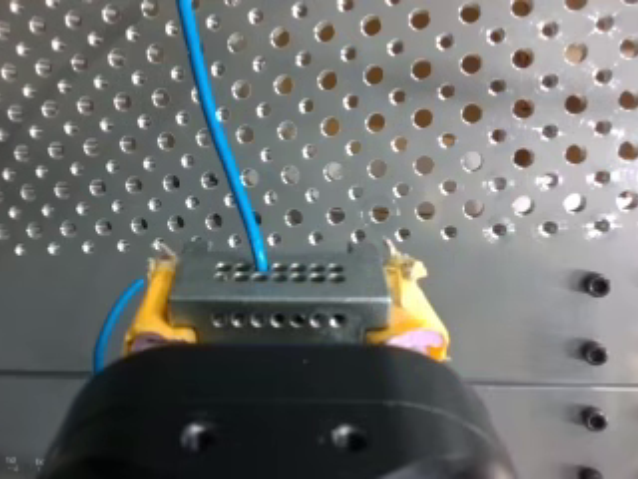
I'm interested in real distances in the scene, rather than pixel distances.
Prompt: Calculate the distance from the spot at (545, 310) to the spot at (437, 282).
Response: 5.0 centimeters

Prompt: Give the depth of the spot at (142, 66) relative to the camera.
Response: 30.2 centimeters

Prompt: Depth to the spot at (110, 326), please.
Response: 32.6 centimeters

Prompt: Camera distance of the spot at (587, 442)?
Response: 29.0 centimeters

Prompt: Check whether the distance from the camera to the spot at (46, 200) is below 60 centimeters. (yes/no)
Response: yes

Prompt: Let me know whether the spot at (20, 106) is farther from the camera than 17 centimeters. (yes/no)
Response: yes

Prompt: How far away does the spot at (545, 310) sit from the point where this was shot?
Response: 28.5 centimeters

